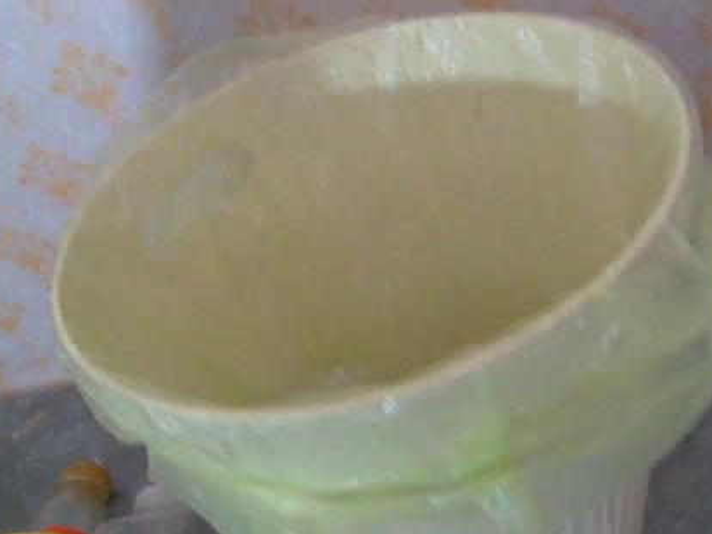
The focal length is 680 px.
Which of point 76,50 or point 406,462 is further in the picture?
point 76,50

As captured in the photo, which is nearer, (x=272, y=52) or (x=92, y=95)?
(x=272, y=52)

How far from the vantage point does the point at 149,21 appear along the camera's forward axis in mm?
476

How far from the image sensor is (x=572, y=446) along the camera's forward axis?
0.20 meters

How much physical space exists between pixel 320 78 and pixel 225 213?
0.302 ft

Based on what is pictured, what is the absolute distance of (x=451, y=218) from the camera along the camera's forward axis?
17.02 inches

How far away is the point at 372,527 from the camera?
0.21 m

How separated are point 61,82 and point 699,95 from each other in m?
0.46

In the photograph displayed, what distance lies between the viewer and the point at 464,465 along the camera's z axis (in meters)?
0.20

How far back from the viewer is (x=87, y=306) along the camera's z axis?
0.28m

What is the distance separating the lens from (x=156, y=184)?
13.87 inches

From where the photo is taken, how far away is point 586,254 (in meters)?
0.38

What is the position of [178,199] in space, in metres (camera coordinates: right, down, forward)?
(-0.092, -0.035, 0.364)

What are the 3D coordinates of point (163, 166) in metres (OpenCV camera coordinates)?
(-0.098, -0.051, 0.357)

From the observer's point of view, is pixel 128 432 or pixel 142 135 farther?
pixel 142 135

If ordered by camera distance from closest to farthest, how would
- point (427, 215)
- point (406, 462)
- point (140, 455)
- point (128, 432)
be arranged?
1. point (406, 462)
2. point (128, 432)
3. point (427, 215)
4. point (140, 455)

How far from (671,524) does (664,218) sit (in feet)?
1.00

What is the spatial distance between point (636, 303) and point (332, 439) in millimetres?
96

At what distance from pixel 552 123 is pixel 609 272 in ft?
0.63

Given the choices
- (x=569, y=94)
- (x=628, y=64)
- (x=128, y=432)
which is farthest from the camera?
(x=569, y=94)

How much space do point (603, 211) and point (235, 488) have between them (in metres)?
0.24

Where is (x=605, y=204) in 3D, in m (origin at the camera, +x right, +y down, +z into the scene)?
(0.130, -0.032, 0.345)

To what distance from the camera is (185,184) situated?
367 mm
